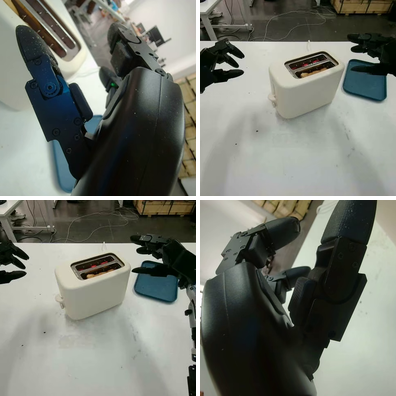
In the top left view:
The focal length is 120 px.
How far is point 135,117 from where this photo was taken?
56 mm

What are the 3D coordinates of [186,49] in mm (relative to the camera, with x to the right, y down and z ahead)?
(1971, -1094, 2725)

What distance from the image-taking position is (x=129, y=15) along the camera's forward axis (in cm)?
315.5

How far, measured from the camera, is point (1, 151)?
199mm

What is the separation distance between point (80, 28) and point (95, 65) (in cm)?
248.9

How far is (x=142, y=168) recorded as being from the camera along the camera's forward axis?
5.1 centimetres

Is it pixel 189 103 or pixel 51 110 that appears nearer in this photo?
pixel 51 110

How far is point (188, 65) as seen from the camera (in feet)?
7.99

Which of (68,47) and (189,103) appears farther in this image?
(189,103)

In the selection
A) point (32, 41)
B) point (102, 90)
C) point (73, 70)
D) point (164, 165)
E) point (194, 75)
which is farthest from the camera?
point (194, 75)

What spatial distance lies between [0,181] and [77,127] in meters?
0.21

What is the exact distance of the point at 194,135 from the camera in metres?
2.50

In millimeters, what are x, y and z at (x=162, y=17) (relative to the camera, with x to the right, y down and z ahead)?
(1488, -1869, 2821)

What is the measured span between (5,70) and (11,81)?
0.02m

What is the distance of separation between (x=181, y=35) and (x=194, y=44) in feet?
1.10

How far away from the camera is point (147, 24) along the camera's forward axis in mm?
3011

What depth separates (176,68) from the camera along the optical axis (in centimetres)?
270.4

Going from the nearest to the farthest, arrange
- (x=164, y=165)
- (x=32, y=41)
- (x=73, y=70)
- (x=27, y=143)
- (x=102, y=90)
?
(x=164, y=165)
(x=32, y=41)
(x=73, y=70)
(x=27, y=143)
(x=102, y=90)

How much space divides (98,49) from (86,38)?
1.194 feet

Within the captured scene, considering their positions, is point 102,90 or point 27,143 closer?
point 27,143

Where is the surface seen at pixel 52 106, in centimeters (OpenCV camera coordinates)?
(-2.6, 0.5, 7.0)

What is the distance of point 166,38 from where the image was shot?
2884 millimetres

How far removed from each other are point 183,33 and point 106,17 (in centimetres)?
175.3
